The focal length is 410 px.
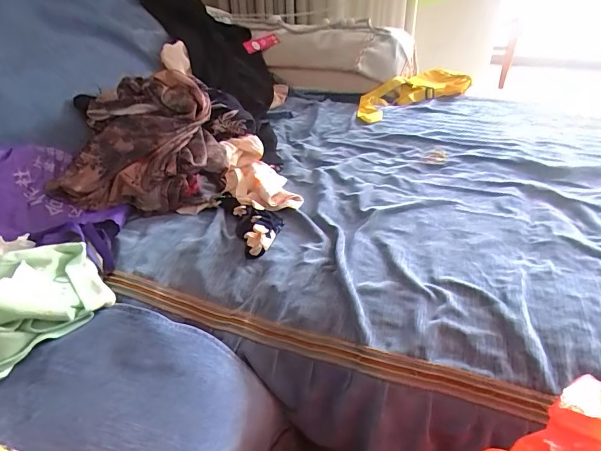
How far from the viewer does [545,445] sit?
0.209 metres

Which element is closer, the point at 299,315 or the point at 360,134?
the point at 299,315

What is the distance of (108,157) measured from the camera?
67.2cm

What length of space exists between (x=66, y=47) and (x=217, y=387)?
728 mm

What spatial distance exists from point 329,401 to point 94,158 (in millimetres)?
527

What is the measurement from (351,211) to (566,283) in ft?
1.036

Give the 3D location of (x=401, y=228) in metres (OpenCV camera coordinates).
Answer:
(0.155, 0.005, 0.627)

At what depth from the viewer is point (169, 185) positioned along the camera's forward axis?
0.653 m

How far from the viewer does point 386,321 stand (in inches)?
18.83

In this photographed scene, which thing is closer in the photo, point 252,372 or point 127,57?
point 252,372

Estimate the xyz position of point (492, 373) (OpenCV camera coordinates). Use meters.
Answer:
(0.199, 0.154, 0.423)

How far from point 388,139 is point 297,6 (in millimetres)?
846

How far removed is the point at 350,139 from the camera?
0.907 metres

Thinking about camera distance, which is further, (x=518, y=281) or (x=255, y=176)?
(x=255, y=176)

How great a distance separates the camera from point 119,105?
685 millimetres

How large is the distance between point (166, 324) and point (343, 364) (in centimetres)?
20.9

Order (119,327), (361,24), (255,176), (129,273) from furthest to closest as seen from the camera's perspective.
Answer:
(361,24), (255,176), (129,273), (119,327)

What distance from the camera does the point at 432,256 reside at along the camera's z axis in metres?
0.567

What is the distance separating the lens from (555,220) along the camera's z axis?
2.067 ft

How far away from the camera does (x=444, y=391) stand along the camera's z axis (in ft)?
1.402

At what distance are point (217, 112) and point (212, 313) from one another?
39.9 centimetres

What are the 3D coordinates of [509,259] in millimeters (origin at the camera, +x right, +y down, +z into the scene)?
(288, 46, 562)

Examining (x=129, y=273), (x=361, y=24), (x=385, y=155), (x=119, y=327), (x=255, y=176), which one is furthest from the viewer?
(x=361, y=24)
